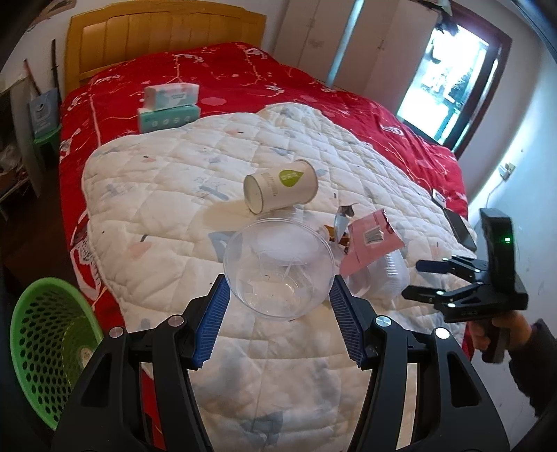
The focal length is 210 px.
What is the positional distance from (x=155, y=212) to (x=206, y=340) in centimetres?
20.7

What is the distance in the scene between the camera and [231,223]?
25.9 cm

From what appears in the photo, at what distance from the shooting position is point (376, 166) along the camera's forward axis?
0.54 m

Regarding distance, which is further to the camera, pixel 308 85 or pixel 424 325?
pixel 308 85

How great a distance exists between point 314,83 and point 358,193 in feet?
4.12

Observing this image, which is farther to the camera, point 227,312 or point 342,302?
point 227,312

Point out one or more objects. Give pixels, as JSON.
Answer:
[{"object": "empty clear plastic cup", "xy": [277, 266]}]

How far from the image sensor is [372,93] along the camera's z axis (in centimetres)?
152.7

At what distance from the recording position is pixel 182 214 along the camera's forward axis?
0.779 feet

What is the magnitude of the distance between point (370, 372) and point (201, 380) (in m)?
0.16

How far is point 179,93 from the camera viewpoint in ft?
1.30

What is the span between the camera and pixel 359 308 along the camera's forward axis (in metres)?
0.09

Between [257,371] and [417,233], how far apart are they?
348 millimetres

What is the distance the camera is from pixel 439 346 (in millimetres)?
51

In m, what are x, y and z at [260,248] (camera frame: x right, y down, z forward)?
(-0.014, 0.018, 0.159)

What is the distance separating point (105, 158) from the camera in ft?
0.96

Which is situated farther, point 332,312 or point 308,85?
point 308,85

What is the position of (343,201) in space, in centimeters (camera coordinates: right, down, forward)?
(11.3, -4.2, 37.2)
